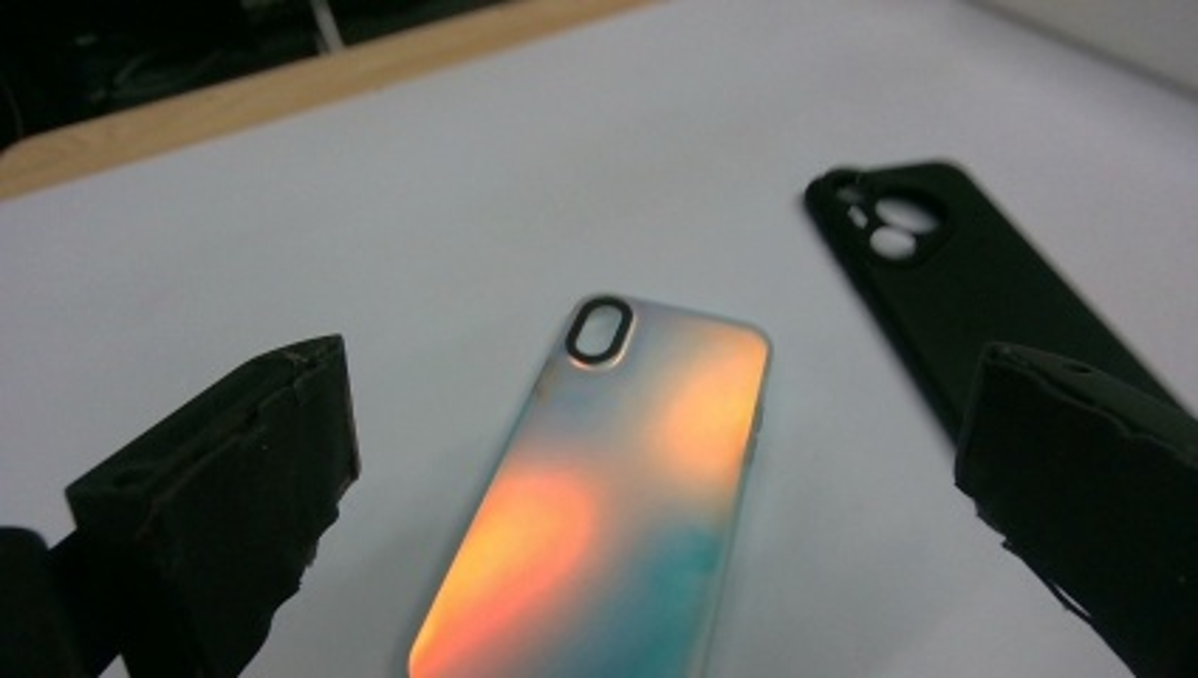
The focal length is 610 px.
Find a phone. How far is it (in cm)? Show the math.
Position in the image: (583, 577)
Endpoints: (493, 480), (733, 535)
Span in the image = sqrt((733 - 493)**2 + (535 - 480)**2) = 246 px
True span ~ 7.4 cm
Depth = focal length * true span / span in the image = 610 * 7.4 / 246 = 18.3 cm
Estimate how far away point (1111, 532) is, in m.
0.065
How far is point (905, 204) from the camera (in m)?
0.264
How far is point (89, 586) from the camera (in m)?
0.055
